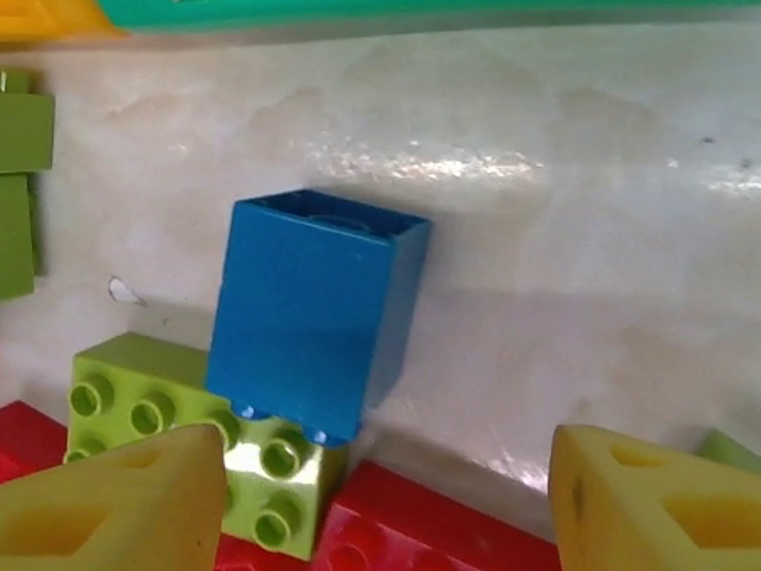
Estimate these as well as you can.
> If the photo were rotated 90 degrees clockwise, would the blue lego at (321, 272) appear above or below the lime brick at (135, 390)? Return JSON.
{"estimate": "below"}
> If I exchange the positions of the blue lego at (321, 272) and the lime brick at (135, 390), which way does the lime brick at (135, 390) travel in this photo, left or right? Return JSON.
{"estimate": "right"}
